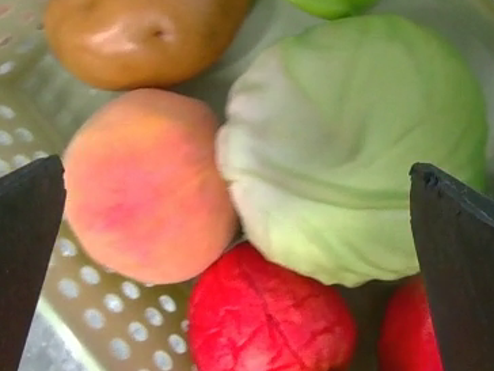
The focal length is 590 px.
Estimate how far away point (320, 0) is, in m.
0.231
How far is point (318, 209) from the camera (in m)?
0.187
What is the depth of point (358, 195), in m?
0.182
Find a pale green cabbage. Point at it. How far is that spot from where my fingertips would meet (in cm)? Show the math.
Where the fingertips would meet: pixel (232, 173), depth ~ 14.9 cm
Pale green cabbage: pixel (357, 98), depth ~ 18.6 cm
Ahead = object depth - fingertip depth = 18.6 - 14.9 = 3.7 cm
Right of the fingertips ~ 3.8 cm
Down from the fingertips ~ -1.9 cm
Total distance = sqrt(ahead**2 + right**2 + down**2) = sqrt(3.7**2 + 3.8**2 + (-1.9)**2) = 5.6 cm
